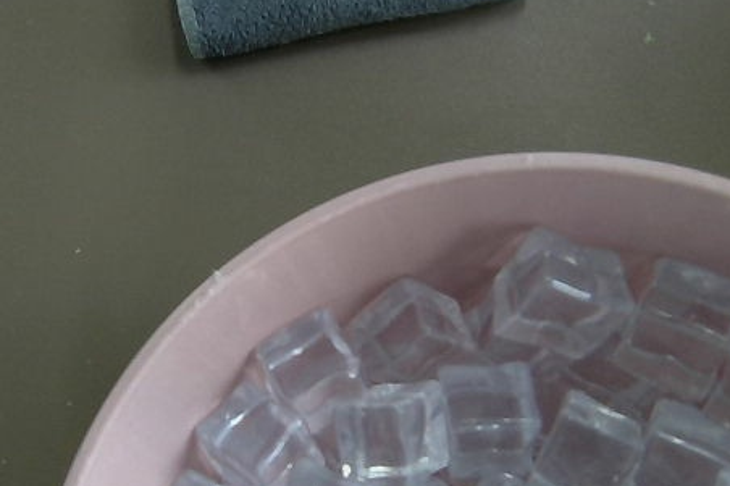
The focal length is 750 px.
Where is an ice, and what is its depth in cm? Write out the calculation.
Location: (490, 399)
Edges: (486, 365), (495, 471)
Span in pixels = √((495 - 486)² + (471 - 365)²) = 106 px
Actual span ≈ 2.6 cm
Depth = focal length · actual span / span in pixels = 750 · 2.6 / 106 = 18.4 cm
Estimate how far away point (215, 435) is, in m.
0.184
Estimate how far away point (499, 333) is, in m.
0.182
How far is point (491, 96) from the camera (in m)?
0.260
